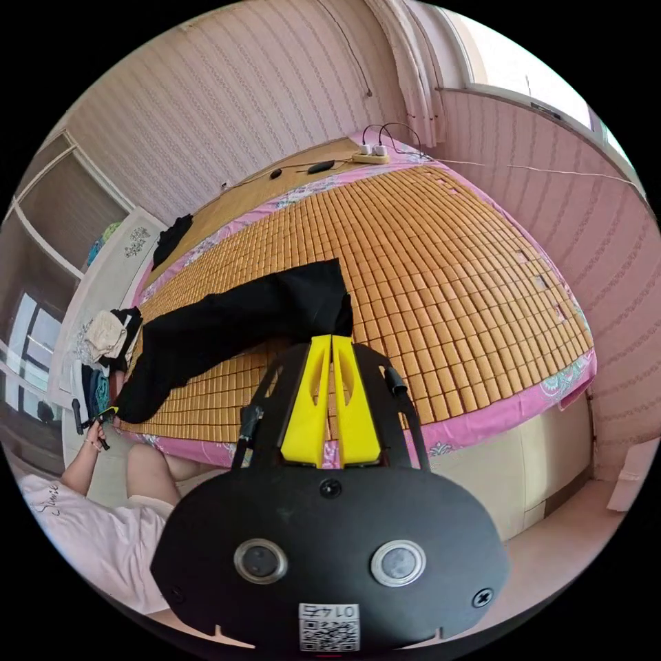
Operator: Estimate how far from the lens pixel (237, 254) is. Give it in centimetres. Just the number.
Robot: 51.5
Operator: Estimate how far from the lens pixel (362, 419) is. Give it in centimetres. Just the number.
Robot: 6.9
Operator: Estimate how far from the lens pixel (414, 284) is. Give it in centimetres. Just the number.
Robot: 28.9
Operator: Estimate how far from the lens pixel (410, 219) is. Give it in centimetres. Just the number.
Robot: 35.2
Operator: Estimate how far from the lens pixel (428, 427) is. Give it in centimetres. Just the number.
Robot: 20.6
